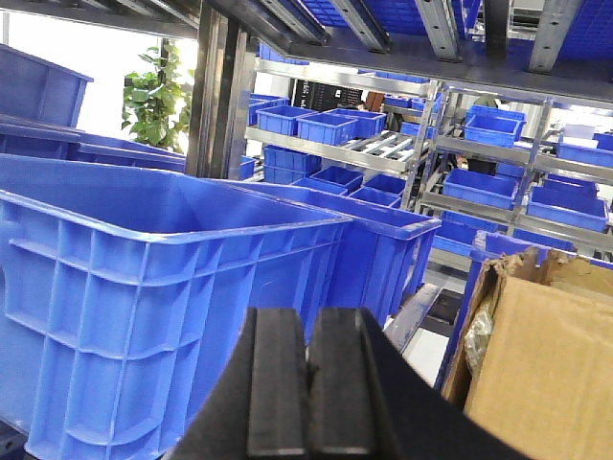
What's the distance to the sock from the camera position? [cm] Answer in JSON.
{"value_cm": null}

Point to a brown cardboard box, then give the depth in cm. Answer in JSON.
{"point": [536, 364], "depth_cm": 29}

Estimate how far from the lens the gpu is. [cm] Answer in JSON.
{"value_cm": null}

